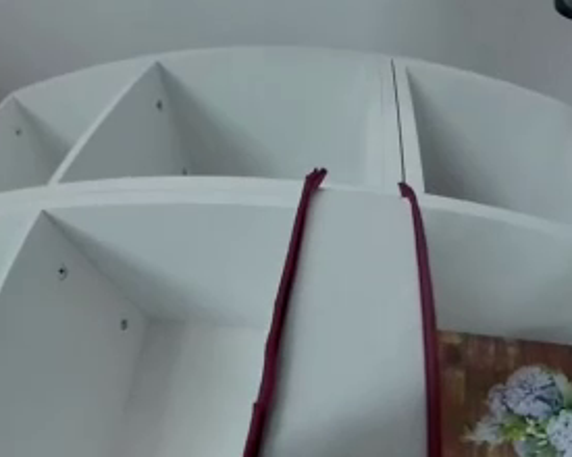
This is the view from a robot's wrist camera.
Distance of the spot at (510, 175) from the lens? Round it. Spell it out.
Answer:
Forty-eight centimetres
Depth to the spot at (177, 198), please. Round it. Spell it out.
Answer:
Twenty-six centimetres
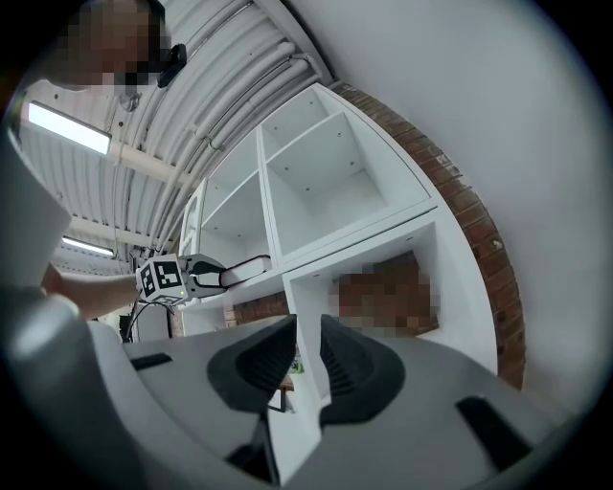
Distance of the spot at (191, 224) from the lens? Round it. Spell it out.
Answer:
Sixty-three centimetres
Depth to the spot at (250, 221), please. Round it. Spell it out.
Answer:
Sixty-two centimetres
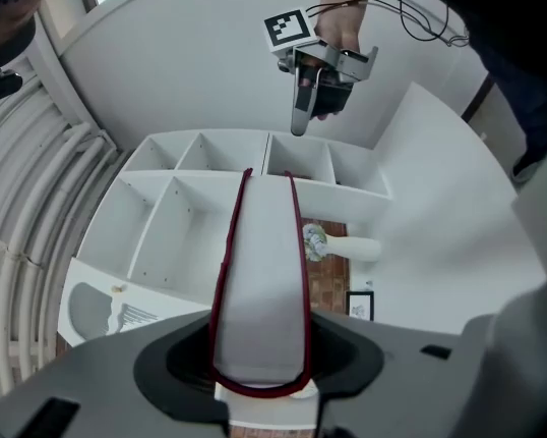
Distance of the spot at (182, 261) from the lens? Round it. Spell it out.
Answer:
Fifty-seven centimetres
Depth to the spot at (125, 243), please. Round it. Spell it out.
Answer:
Fifty-four centimetres
